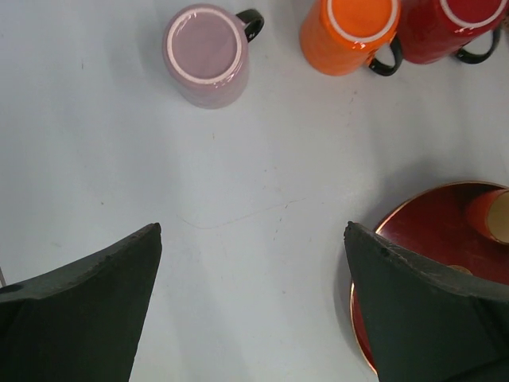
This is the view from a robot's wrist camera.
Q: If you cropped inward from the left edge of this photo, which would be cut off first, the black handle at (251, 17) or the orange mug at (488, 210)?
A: the black handle
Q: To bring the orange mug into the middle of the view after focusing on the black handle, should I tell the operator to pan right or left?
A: right
